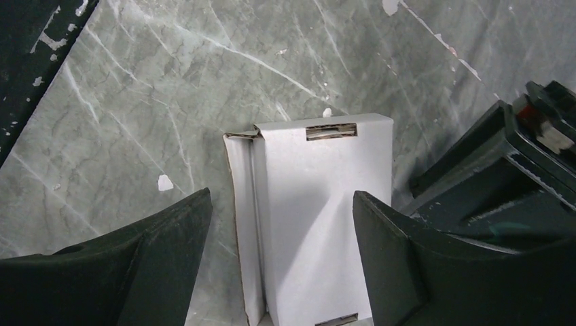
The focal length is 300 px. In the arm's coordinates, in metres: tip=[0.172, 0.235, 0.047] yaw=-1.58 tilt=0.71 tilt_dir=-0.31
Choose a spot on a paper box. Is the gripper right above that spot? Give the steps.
Paper box: at (305, 161)
Where the gripper would land: (276, 190)
Error right in the image ≈ 0.016 m
Error up in the image ≈ 0.016 m
Image right, in the arm's axes = (cos(yaw), sin(yaw)) = (cos(-1.58), sin(-1.58)) = (-0.009, -1.000)
Image up, in the arm's axes = (-sin(yaw), cos(yaw)) = (1.000, -0.009)
Move = error right × image right + error up × image up = 0.016 × (-0.009, -1.000) + 0.016 × (1.000, -0.009) = (0.016, -0.016) m
New position = tip + move = (0.172, 0.235) + (0.016, -0.016) = (0.188, 0.219) m
Length of the move = √(0.016² + (-0.016)²) = 0.023 m
Lined up (within 0.02 m)? 0.023 ≥ 0.02, so no
